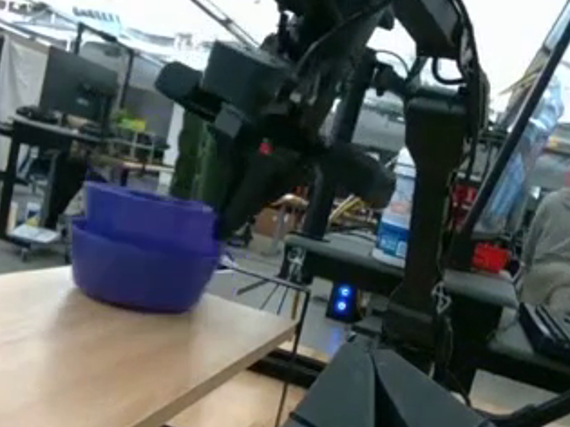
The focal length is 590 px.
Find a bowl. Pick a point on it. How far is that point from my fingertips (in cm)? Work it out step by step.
Where the fingertips would meet: at (377, 374), depth ≈ 11.0 cm
Bowl: at (140, 275), depth ≈ 43.0 cm
Forward = object depth - fingertip depth = 43.0 - 11.0 = 32.0 cm
Right of the fingertips ≈ -14.5 cm
Down from the fingertips ≈ -1.6 cm
Total distance = √(forward² + right² + down²) = √(32.0² + (-14.5)² + (-1.6)²) = 35.2 cm
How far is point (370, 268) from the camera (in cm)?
102.8
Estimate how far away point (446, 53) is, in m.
0.573
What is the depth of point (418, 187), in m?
0.670
